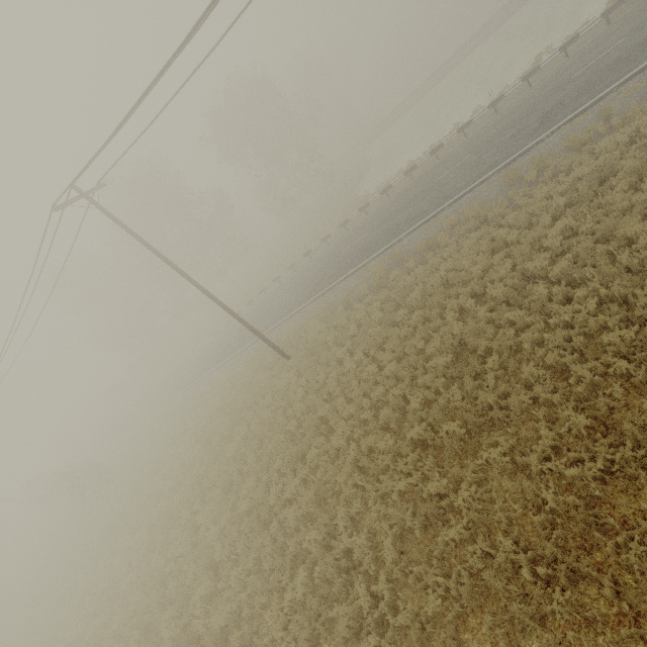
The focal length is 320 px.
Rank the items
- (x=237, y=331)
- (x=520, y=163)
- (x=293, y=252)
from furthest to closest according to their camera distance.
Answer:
1. (x=293, y=252)
2. (x=237, y=331)
3. (x=520, y=163)

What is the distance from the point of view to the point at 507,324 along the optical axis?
9359 mm

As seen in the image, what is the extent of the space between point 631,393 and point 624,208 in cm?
590

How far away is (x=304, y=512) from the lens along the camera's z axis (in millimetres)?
10000

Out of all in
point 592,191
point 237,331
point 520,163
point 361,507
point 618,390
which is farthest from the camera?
point 237,331

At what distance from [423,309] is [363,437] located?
538 centimetres

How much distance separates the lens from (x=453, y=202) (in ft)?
54.1

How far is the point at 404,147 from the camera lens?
110ft

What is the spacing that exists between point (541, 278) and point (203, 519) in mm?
15377

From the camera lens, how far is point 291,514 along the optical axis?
9844 millimetres

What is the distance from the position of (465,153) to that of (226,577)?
23.3m

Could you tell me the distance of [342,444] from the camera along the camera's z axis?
10633mm

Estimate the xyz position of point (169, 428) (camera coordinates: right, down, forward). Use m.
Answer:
(-11.73, 7.96, 24.61)

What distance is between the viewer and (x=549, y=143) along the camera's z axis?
46.0ft

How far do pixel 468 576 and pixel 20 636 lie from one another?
2722cm

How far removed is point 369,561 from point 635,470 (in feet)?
18.5

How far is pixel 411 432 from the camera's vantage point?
28.2 ft

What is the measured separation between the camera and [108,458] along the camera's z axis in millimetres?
31141

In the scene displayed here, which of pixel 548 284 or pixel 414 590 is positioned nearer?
pixel 414 590

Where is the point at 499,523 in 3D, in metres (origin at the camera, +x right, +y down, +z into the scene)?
(3.55, 4.02, 6.51)

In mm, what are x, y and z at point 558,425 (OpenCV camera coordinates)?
(4811, 2079, 6621)

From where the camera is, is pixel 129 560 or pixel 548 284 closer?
pixel 548 284

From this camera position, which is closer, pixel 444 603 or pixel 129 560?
pixel 444 603
